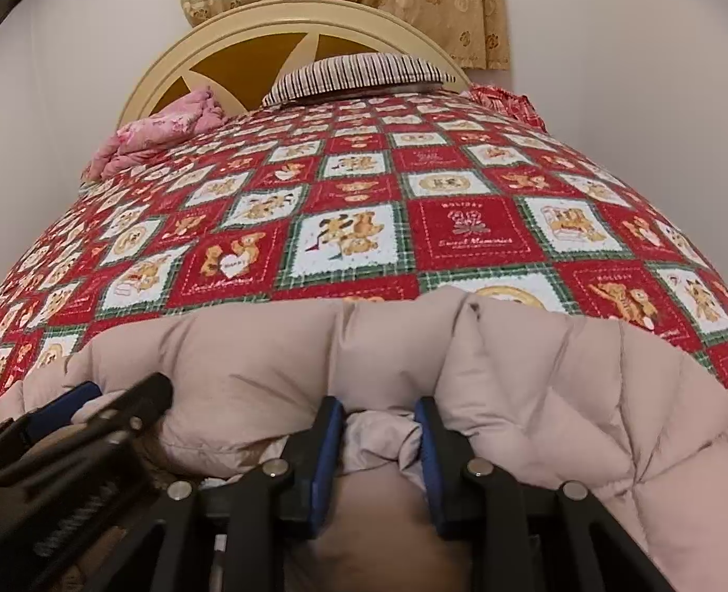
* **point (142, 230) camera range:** 14 in
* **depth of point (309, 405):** 5 in
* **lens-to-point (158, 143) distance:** 35 in
